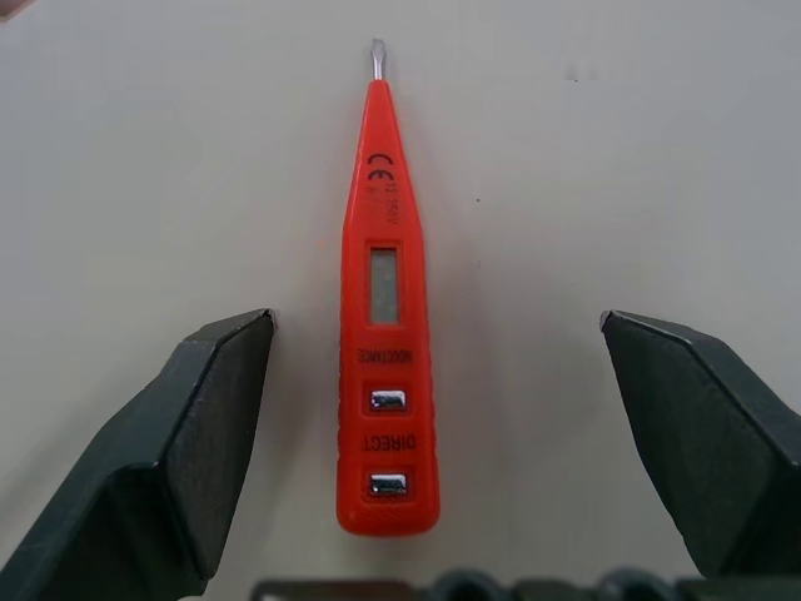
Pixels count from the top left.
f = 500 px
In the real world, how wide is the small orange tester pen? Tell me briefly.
The small orange tester pen measures 17 mm across.

